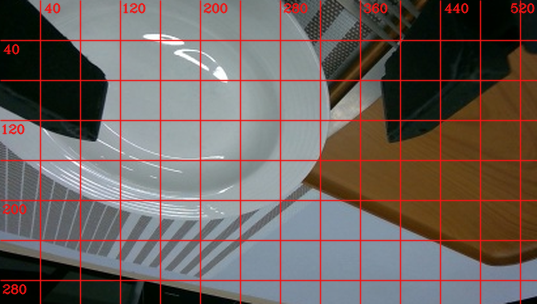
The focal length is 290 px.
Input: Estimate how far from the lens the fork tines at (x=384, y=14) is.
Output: approx. 157 mm
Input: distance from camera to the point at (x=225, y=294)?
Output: approx. 494 mm
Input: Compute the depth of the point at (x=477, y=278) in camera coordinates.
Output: approx. 436 mm
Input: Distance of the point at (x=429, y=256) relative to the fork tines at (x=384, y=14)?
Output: approx. 352 mm
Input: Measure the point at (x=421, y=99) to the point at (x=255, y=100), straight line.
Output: approx. 132 mm
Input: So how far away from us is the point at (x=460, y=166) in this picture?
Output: approx. 246 mm
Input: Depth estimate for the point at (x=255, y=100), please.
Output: approx. 189 mm
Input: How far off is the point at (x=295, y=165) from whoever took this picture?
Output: approx. 201 mm
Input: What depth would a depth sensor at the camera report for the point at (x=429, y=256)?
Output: approx. 385 mm
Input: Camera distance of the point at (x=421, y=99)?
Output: approx. 67 mm
